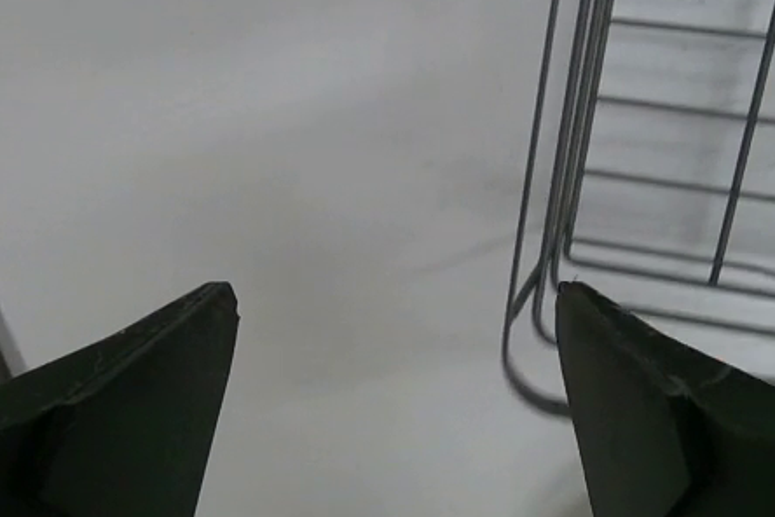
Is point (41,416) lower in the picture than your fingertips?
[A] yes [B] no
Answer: A
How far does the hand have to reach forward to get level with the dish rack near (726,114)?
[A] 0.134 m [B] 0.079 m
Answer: A
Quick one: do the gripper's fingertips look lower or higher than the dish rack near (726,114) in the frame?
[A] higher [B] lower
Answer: B
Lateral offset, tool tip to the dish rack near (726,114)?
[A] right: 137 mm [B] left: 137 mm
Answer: A
